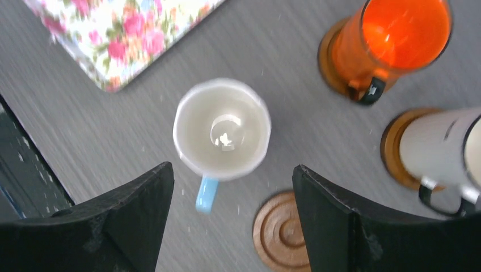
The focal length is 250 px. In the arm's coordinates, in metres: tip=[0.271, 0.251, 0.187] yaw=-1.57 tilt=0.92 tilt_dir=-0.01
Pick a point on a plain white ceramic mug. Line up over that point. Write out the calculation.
Plain white ceramic mug: at (439, 147)
Going straight down, the gripper lands at: (232, 163)
Error right in the picture ≈ 0.210 m
Error up in the picture ≈ 0.014 m
Picture right, in the arm's axes = (cos(yaw), sin(yaw)) = (cos(-1.57), sin(-1.57)) = (0.001, -1.000)
Picture up, in the arm's axes = (-sin(yaw), cos(yaw)) = (1.000, 0.001)
Move = error right × picture right + error up × picture up = 0.210 × (0.001, -1.000) + 0.014 × (1.000, 0.001) = (0.014, -0.210) m
Goal = tip + move = (0.271, 0.251) + (0.014, -0.210) = (0.285, 0.041) m
Distance to move = √(0.014² + (-0.210)²) = 0.210 m
Already lined up (within 0.02 m)? 0.210 ≥ 0.02, so no
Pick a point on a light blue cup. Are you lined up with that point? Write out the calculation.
Light blue cup: at (221, 134)
Going straight down, the gripper lands at: (232, 163)
Error right in the picture ≈ -0.010 m
Error up in the picture ≈ 0.025 m
Picture right, in the arm's axes = (cos(yaw), sin(yaw)) = (cos(-1.57), sin(-1.57)) = (0.001, -1.000)
Picture up, in the arm's axes = (-sin(yaw), cos(yaw)) = (1.000, 0.001)
Move = error right × picture right + error up × picture up = -0.010 × (0.001, -1.000) + 0.025 × (1.000, 0.001) = (0.025, 0.010) m
Goal = tip + move = (0.271, 0.251) + (0.025, 0.010) = (0.296, 0.261) m
Distance to move = √(0.025² + 0.010²) = 0.027 m
Lined up (within 0.02 m)? 0.027 ≥ 0.02, so no
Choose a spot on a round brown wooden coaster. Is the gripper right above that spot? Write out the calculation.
Round brown wooden coaster: at (278, 236)
Going straight down, the gripper lands at: (232, 163)
Error right in the picture ≈ 0.060 m
Error up in the picture ≈ -0.101 m
Picture right, in the arm's axes = (cos(yaw), sin(yaw)) = (cos(-1.57), sin(-1.57)) = (0.001, -1.000)
Picture up, in the arm's axes = (-sin(yaw), cos(yaw)) = (1.000, 0.001)
Move = error right × picture right + error up × picture up = 0.060 × (0.001, -1.000) + (-0.101) × (1.000, 0.001) = (-0.101, -0.060) m
Goal = tip + move = (0.271, 0.251) + (-0.101, -0.060) = (0.170, 0.191) m
Distance to move = √((-0.101)² + (-0.060)²) = 0.117 m
Lined up (within 0.02 m)? 0.117 ≥ 0.02, so no
